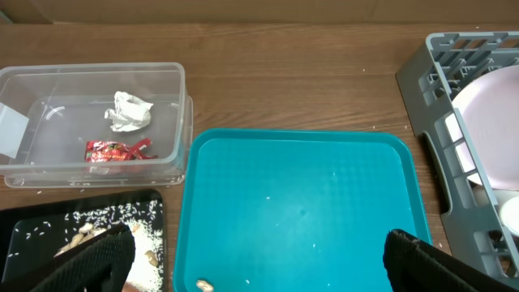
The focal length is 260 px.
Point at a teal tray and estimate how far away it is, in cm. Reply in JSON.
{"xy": [300, 195], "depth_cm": 46.4}
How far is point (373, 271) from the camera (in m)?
0.417
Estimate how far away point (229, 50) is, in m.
0.603
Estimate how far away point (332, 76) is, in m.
0.578
